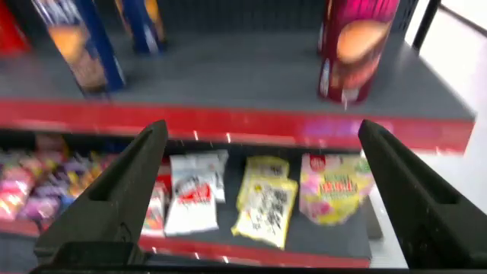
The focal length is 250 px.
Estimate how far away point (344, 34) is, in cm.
26.2
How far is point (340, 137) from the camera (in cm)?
31.4
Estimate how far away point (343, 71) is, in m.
0.284
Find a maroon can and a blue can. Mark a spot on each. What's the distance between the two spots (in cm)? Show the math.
Maroon can: at (358, 22), depth ≈ 25.0 cm
Blue can: at (70, 16), depth ≈ 27.9 cm
Gap across the image ≈ 30.9 cm
Depth gap = 27.9 - 25.0 = 2.9 cm
Straight-line distance = √(gap across the image² + depth gap²) = √(30.9² + 2.9²) = 31.0 cm
